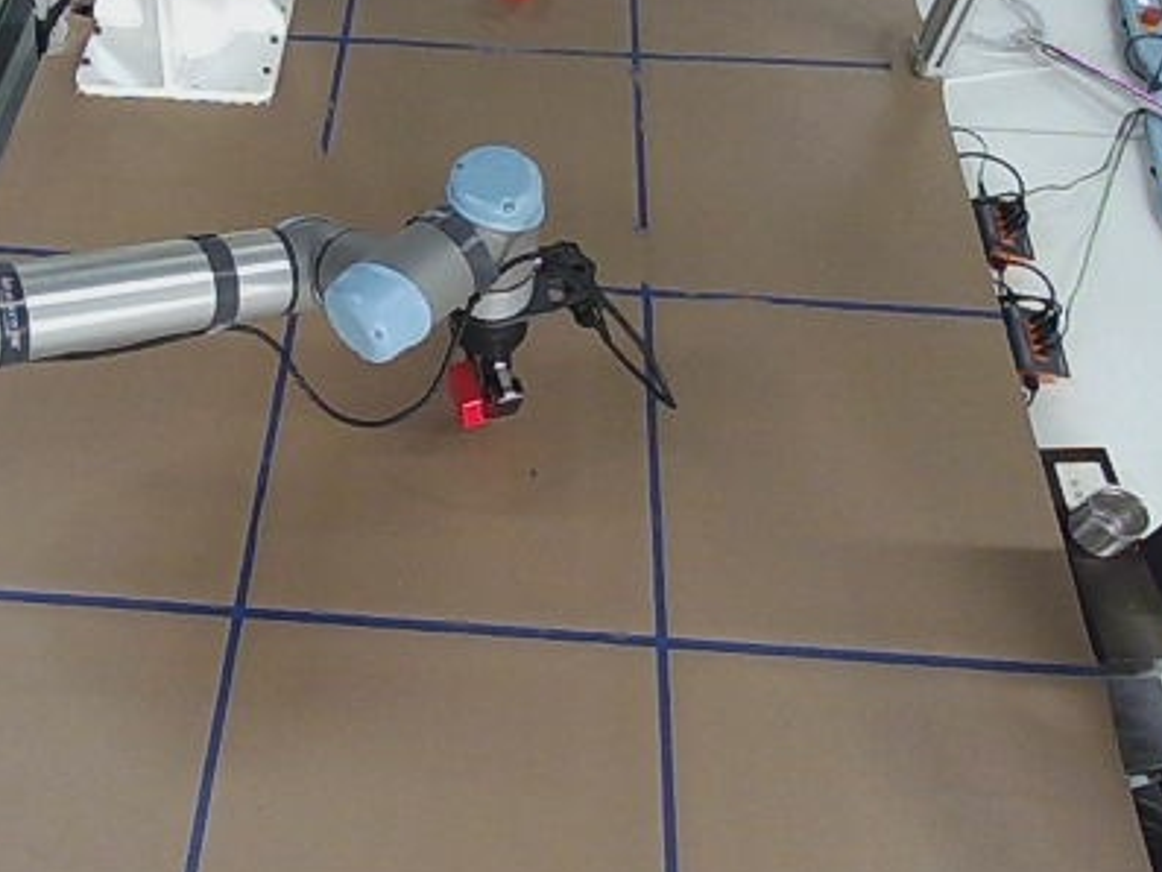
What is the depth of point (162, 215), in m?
1.305
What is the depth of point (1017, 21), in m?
1.657
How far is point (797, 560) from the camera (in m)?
1.055
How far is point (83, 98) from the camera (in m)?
1.413
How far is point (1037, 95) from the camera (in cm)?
157.2
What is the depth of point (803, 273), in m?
1.257
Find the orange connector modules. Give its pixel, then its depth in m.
(1031, 323), 1.289 m
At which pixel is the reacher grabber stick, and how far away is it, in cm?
(1037, 36), 164.8 cm
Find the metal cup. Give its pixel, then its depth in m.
(1101, 525), 1.084 m
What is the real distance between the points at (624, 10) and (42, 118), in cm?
80.0
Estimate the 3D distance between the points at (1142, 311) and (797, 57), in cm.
53.6
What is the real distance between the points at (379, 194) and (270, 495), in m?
0.413
